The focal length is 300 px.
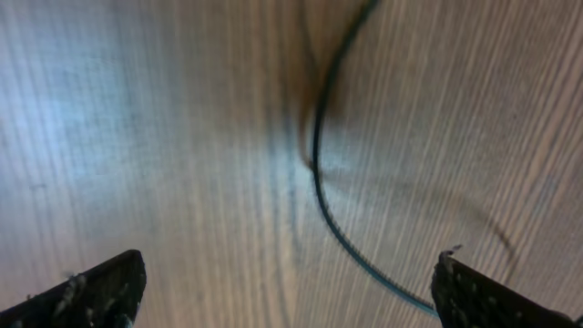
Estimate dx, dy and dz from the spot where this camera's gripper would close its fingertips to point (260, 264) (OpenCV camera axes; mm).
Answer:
(-19, 27, 85)

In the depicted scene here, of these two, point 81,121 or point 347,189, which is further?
point 347,189

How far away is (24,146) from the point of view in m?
0.137

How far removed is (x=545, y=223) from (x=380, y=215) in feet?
0.383

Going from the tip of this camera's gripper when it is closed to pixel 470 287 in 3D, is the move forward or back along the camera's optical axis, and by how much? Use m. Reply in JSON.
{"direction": "back", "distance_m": 0.019}

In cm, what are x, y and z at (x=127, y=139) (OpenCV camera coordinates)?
(-7.9, -1.2, 14.1)

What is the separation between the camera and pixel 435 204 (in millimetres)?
177

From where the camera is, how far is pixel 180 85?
13.4cm

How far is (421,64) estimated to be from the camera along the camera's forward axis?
142mm

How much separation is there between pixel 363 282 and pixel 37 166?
0.640 feet

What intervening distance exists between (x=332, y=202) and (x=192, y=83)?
0.316 feet

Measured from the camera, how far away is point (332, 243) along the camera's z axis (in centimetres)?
18.0

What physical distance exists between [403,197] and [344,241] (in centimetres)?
4.4

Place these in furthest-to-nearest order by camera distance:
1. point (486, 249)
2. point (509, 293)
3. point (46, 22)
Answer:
point (486, 249), point (46, 22), point (509, 293)

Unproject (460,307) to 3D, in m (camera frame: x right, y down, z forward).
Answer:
(0.047, 0.040, 0.081)

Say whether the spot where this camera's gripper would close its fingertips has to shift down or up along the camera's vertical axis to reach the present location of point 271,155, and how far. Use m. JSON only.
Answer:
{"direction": "up", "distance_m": 0.039}

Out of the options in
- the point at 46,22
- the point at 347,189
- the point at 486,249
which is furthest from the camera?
the point at 486,249

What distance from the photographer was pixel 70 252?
0.533 feet

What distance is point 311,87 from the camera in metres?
0.141

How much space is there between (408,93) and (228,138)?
93 mm

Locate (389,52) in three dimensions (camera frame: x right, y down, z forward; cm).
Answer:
(4.6, -5.3, 13.9)

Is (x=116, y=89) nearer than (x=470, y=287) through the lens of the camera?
No

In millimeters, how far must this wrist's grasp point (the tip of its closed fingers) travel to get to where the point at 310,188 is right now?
72

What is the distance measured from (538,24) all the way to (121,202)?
226mm

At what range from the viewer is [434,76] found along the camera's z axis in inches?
5.72

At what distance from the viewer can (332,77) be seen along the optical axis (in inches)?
5.53
